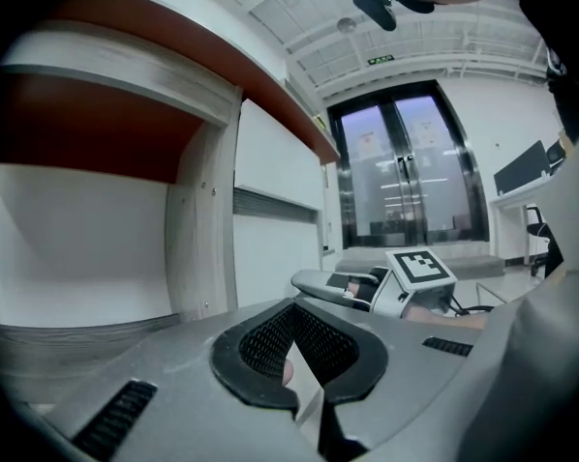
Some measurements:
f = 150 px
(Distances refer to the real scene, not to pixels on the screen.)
distance between the spot at (329, 128) and the spot at (410, 284) = 2.60 meters.
distance between the spot at (236, 167) and the spot at (411, 237) = 2.08 meters.
distance between the spot at (356, 249) and the spot at (378, 235) = 0.36 meters.
viewer distance to the spot at (378, 235) = 1.76 meters.
closer to viewer the spot at (236, 167) vs the spot at (329, 128) = The spot at (236, 167).
lens-to-spot at (275, 279) distance = 0.19 meters.
shallower of the spot at (356, 249) and the spot at (410, 284) = The spot at (410, 284).
